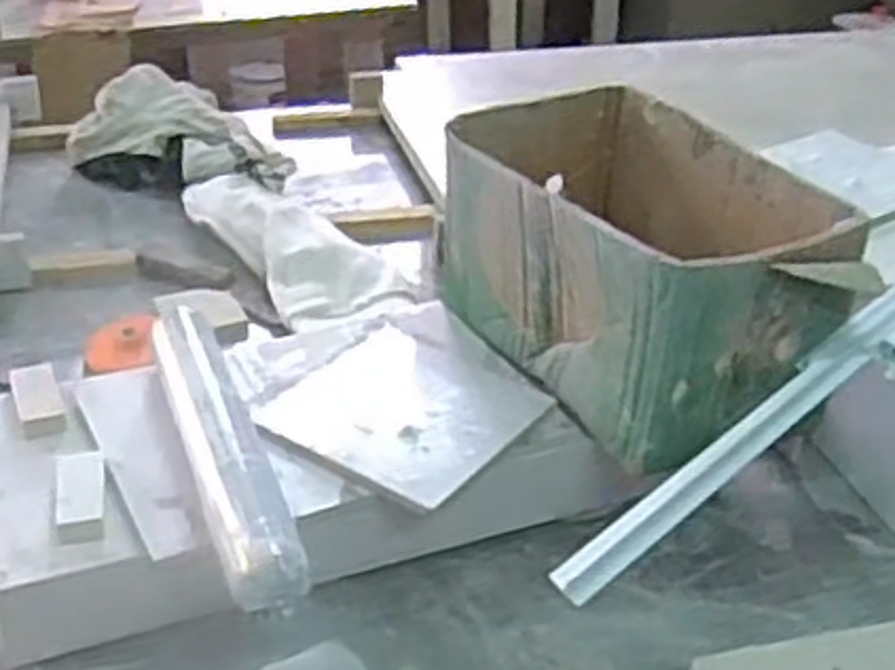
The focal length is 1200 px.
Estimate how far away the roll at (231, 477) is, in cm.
76.4
